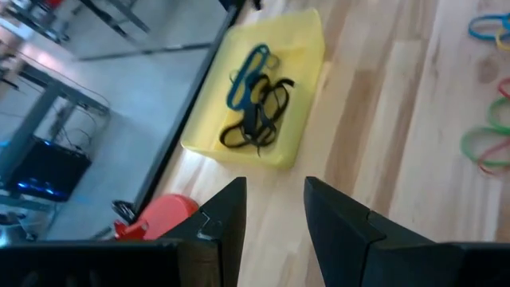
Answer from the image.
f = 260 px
Is the shallow translucent yellow plastic bin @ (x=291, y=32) inside 0.18 metres of the manipulator's finger tips? Answer: No.
